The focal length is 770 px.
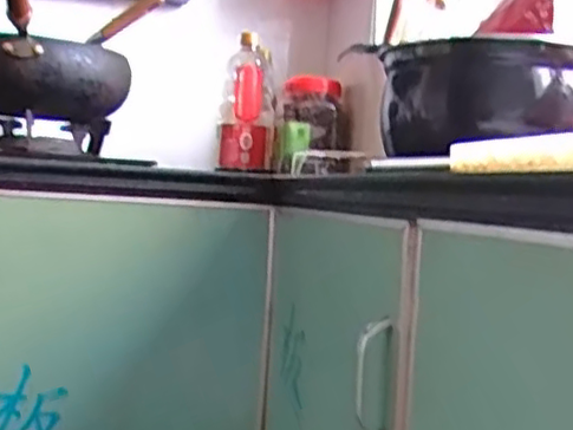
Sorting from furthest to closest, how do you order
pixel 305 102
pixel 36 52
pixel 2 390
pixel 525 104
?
pixel 305 102
pixel 36 52
pixel 2 390
pixel 525 104

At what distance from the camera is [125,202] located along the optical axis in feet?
3.236

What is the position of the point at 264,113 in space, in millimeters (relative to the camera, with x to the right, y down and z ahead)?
(-38, -170, 1294)

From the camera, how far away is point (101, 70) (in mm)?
1172

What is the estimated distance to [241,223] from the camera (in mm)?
1015

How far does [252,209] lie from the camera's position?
100.0 centimetres

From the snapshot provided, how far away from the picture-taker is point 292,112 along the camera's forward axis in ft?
4.122

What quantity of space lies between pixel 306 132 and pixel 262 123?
75 mm

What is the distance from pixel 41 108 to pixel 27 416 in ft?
1.670

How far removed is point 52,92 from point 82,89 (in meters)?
0.046

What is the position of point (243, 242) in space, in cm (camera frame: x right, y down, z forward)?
(-5.7, 3.7, 103.0)

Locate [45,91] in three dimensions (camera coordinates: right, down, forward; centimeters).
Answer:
(-37.4, -19.2, 118.0)

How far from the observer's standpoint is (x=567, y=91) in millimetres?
789

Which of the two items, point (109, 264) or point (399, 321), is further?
point (109, 264)

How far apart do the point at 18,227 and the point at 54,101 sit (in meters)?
0.314

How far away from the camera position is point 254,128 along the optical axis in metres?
1.294

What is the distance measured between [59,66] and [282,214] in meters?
0.410

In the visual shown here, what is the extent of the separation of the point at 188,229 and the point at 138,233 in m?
0.065

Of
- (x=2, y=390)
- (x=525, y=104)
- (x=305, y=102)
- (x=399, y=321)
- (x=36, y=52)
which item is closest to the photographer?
(x=399, y=321)

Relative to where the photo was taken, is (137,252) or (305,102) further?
(305,102)

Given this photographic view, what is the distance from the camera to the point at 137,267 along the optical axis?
1.029 m

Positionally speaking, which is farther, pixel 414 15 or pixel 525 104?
pixel 414 15

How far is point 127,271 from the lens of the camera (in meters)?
1.030
